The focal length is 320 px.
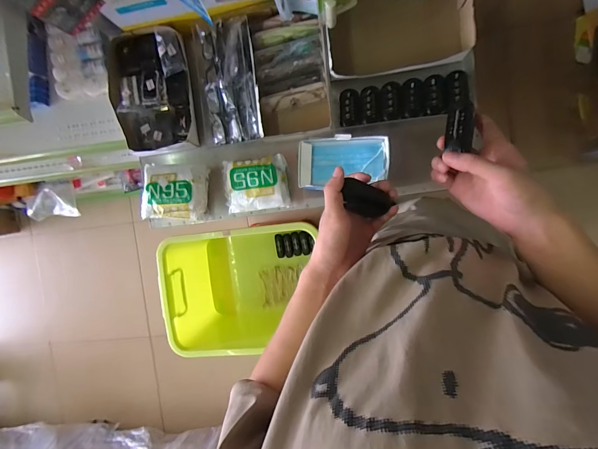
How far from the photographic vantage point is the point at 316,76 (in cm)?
70.7

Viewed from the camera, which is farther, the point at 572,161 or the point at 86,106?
the point at 572,161

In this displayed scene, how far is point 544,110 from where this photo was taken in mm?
1381

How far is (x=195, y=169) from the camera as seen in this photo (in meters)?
0.71

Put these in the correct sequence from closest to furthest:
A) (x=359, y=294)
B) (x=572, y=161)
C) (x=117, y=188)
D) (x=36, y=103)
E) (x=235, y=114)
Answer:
(x=359, y=294) → (x=235, y=114) → (x=36, y=103) → (x=572, y=161) → (x=117, y=188)

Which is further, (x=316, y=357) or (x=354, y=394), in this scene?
(x=316, y=357)

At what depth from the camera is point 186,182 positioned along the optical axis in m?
0.70

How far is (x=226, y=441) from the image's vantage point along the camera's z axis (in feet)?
1.01

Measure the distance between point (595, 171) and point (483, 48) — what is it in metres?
0.68

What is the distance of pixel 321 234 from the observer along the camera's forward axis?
40.1 centimetres

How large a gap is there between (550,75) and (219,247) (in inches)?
61.77

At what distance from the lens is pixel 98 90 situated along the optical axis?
31.62 inches

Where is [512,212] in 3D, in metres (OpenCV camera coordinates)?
(0.238, -0.014, 0.358)

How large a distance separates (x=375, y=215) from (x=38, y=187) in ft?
5.78

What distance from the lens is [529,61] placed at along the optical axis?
4.475 ft

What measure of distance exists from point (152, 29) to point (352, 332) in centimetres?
80.7

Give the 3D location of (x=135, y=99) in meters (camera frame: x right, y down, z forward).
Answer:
(-0.394, -0.300, 0.772)

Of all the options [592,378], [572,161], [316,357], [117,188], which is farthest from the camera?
[117,188]

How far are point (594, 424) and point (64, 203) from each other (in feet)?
6.42

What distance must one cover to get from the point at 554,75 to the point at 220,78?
1.44m

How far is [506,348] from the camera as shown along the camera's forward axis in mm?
245

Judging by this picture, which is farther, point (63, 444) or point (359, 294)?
point (63, 444)

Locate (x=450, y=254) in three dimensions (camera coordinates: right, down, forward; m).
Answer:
(0.171, 0.034, 0.362)
